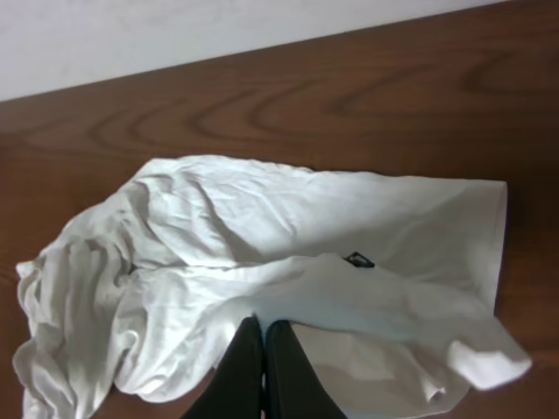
Input: Please tell me the depth of the point at (x=35, y=243) as seen from the camera. Report lengths in centimeters.
Output: 54.9 cm
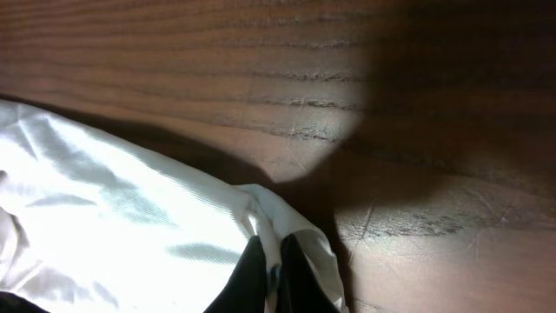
Input: Please tell me the depth of the point at (x=72, y=145) as seen from the camera. Report lengths in centimeters.
Output: 14.0 cm
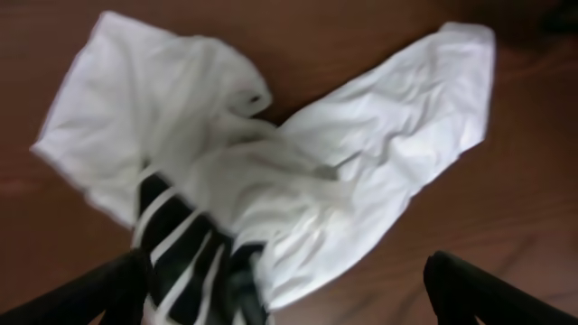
Input: Please tell me the depth of the point at (x=530, y=155) as seen from the camera. Report lengths in centimeters.
Output: 34.9 cm
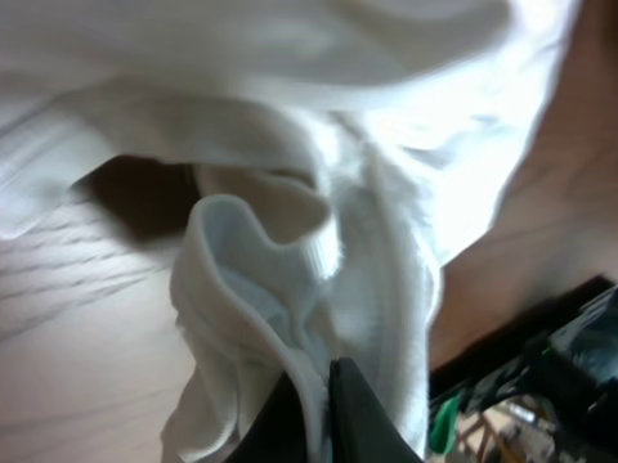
Input: Please tell me the depth of the point at (x=49, y=362) as seen from the camera. Report lengths in centimeters.
Output: 17.2 cm
